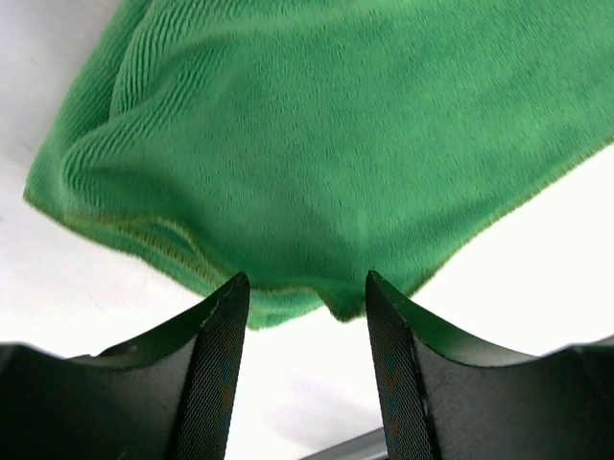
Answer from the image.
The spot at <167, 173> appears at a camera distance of 0.13 m.
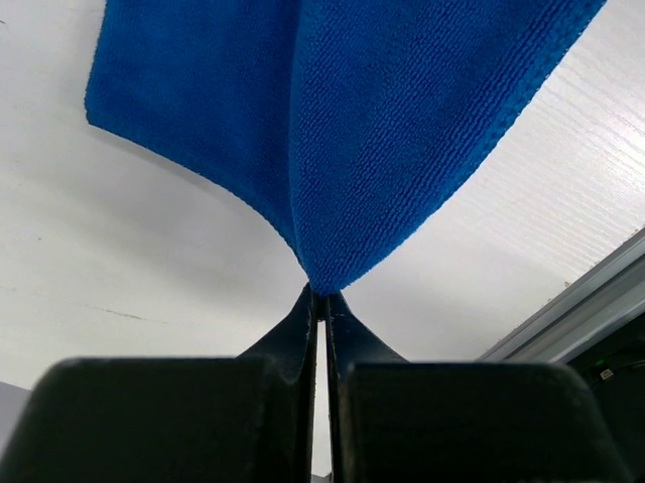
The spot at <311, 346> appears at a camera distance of 0.09 m.
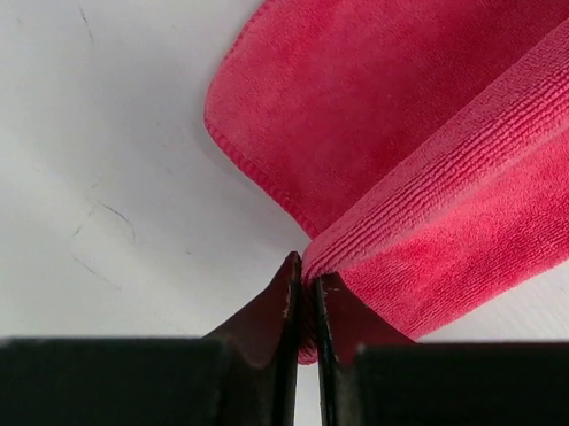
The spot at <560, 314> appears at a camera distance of 0.19 m.
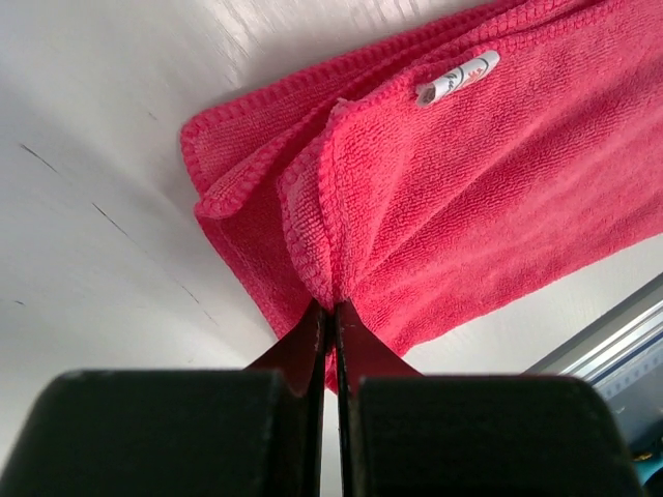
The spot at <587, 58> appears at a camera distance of 0.14 m.
